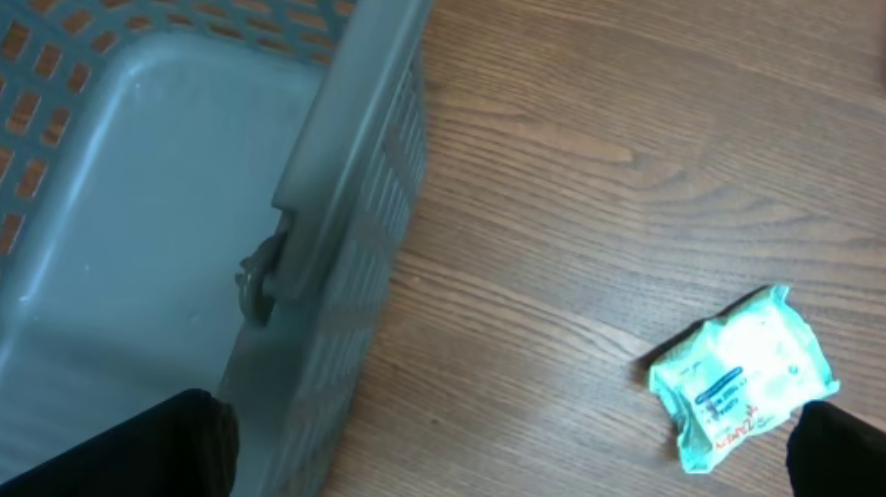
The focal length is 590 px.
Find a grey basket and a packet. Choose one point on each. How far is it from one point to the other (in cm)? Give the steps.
Grey basket: pixel (152, 18), depth ≈ 38.6 cm
Packet: pixel (744, 371), depth ≈ 36.7 cm
Offset in the image plane ≈ 44.6 cm
Depth offset = 38.6 - 36.7 = 1.9 cm
Total distance = sqrt(offset in the image plane^2 + depth offset^2) = sqrt(44.6^2 + 1.9^2) = 44.6 cm
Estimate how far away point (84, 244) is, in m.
0.382
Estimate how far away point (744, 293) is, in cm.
39.9
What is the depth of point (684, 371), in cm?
36.7
